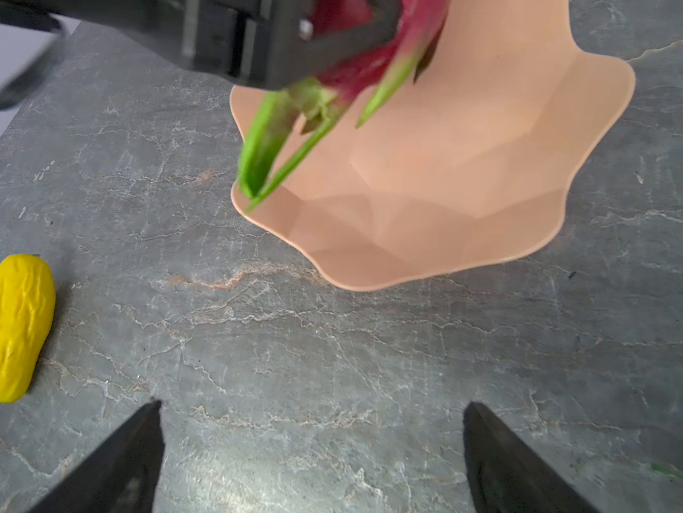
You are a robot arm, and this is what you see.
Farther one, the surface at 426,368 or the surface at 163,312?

the surface at 163,312

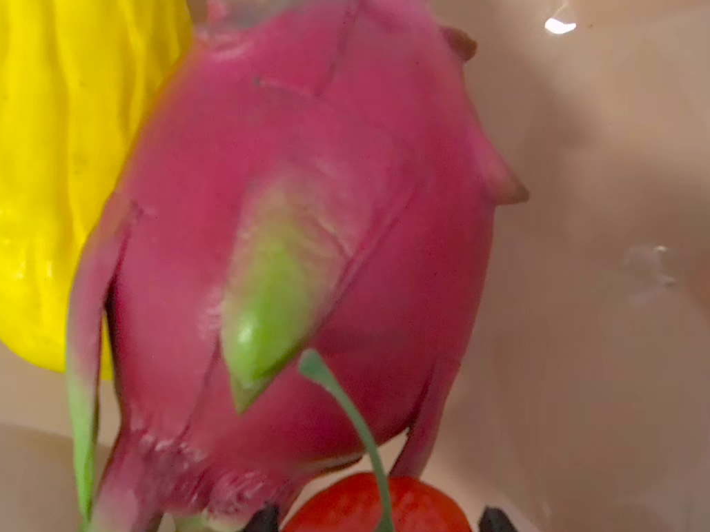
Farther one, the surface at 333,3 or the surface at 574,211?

the surface at 574,211

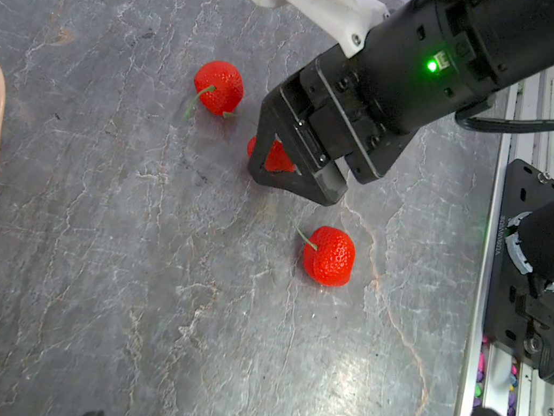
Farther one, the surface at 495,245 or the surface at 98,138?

the surface at 495,245

